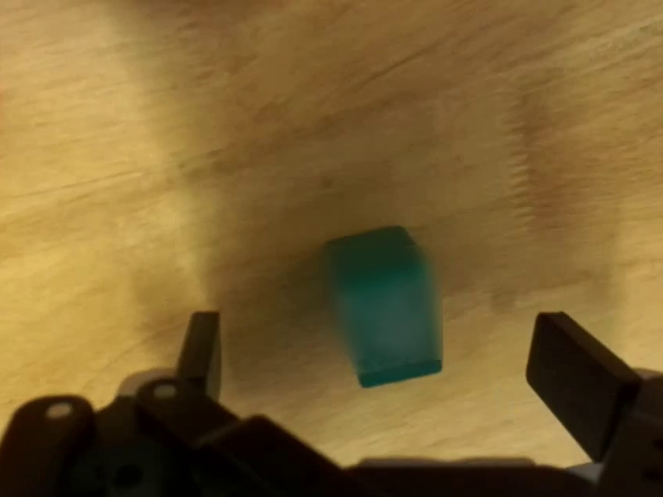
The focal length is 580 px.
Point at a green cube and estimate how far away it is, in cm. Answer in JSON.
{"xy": [381, 277], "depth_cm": 14.8}
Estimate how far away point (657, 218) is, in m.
0.177
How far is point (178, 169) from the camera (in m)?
0.168
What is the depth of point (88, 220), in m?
0.173
